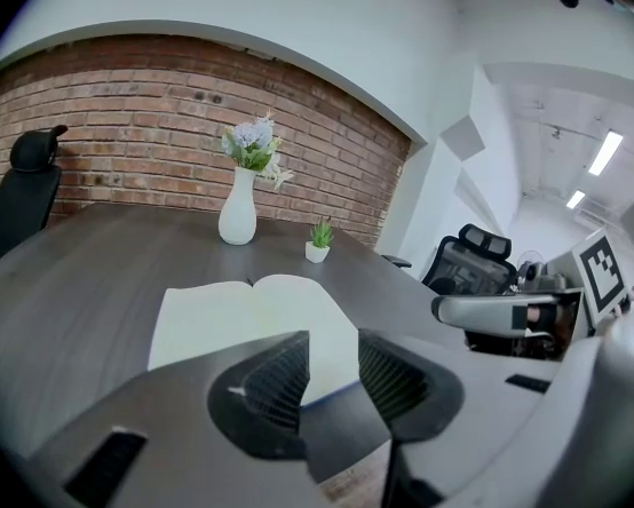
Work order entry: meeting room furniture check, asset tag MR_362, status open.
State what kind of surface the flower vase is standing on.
It is standing on a dark table with a wood-like grain.
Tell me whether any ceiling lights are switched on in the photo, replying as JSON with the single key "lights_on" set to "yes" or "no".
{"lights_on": "yes"}
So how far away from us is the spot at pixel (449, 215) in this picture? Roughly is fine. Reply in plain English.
152cm or so.
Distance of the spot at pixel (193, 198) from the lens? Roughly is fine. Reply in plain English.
62cm from the camera.
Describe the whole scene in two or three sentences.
An open book with blank pages lies on a dark table, with a white vase of flowers and a small potted green plant behind it. A brick wall curves behind the table, and black office chairs stand to the left and right. Two black gripper fingers reach in from the bottom, and a box-like object with a black-and-white square marker is at the right.
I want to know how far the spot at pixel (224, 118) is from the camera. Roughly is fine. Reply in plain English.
Its depth is about 54cm.
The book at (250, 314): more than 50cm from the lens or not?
No.
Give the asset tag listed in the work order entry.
MR_362
